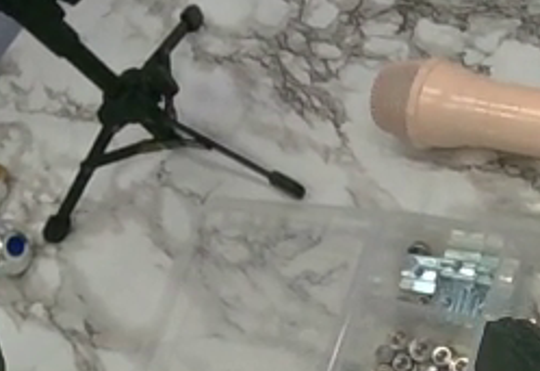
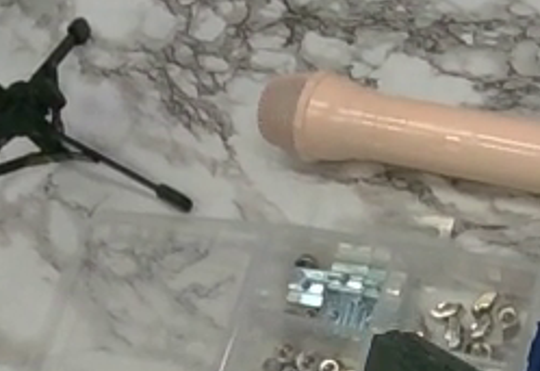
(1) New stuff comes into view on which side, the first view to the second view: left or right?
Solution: right
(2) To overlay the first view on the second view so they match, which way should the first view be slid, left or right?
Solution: left
